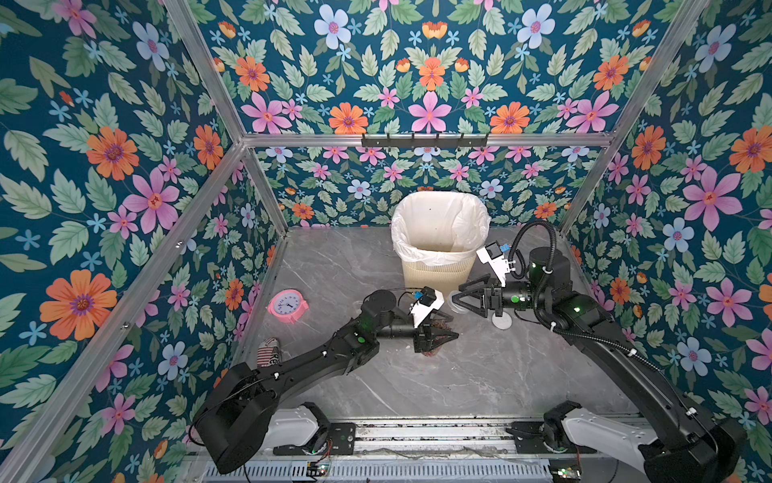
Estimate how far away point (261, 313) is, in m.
1.000
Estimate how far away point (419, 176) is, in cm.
107.5
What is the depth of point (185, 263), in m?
0.749
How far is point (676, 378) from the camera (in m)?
0.764
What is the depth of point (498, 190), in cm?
113.1
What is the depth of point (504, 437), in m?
0.762
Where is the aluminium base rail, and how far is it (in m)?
(384, 450), 0.736 m
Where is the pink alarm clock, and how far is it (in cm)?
(287, 306), 97.3 cm
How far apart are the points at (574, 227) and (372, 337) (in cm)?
99.7
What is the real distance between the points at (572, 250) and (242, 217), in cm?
126.1
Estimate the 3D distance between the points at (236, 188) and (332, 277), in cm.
42.7
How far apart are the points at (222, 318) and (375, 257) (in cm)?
53.0
